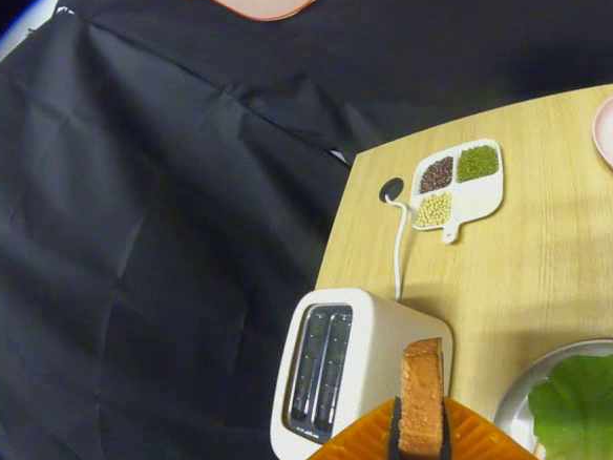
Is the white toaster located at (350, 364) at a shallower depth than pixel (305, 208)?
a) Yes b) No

a) Yes

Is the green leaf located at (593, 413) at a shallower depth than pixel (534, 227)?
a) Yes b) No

a) Yes

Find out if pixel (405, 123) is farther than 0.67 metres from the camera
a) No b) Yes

b) Yes

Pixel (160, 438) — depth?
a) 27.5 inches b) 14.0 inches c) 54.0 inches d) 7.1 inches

a) 27.5 inches

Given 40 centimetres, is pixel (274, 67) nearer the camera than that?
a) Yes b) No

b) No

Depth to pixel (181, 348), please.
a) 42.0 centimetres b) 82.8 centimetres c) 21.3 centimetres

b) 82.8 centimetres

